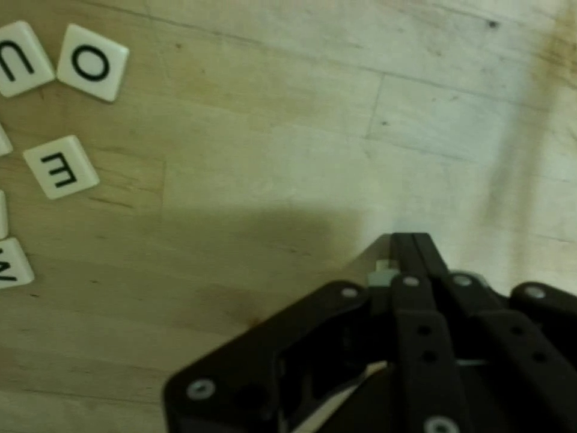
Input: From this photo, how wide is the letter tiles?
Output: 20 millimetres.
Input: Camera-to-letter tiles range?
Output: 154 millimetres.
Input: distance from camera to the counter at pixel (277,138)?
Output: 158 millimetres.
